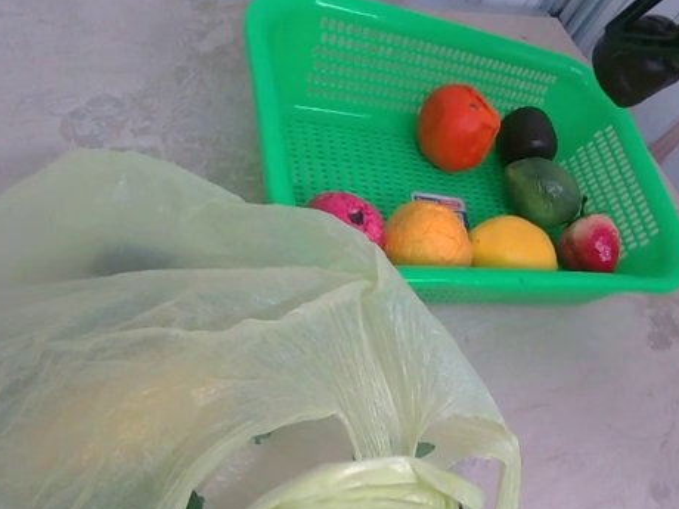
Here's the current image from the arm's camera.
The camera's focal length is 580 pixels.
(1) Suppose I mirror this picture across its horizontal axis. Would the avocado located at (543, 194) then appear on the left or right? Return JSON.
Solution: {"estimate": "right"}
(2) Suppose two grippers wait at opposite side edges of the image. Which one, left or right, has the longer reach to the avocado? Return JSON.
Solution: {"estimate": "left"}
